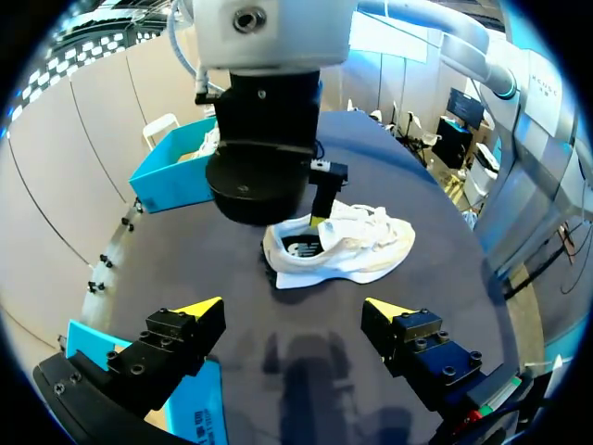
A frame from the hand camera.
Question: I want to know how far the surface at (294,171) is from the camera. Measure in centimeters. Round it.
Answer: It's roughly 12 centimeters from the lens.

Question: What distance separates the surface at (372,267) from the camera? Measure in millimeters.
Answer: 311 millimeters, roughly.

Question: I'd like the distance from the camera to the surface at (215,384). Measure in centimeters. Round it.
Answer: The surface at (215,384) sits about 22 centimeters away.

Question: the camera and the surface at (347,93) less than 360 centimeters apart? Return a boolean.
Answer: true

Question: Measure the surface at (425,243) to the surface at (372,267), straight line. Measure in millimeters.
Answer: Straight line: 180 millimeters.

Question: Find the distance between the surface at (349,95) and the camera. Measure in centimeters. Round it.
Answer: The surface at (349,95) sits about 174 centimeters away.

